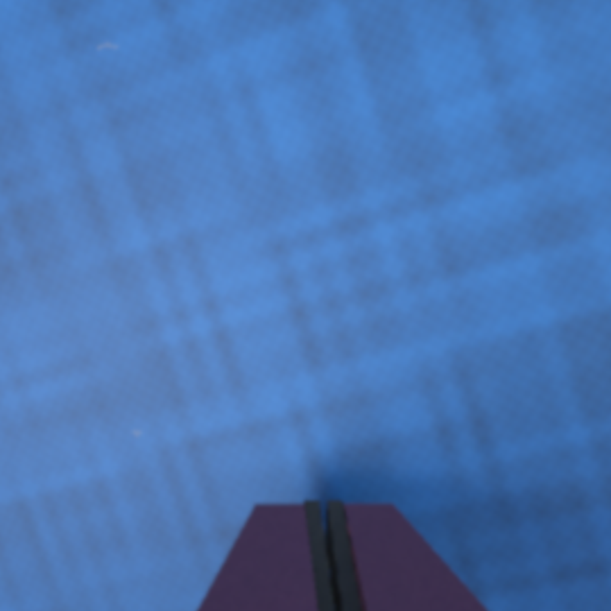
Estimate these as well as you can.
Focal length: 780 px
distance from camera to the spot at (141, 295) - 100 millimeters
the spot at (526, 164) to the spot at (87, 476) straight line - 68 millimeters
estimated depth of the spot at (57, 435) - 104 millimeters
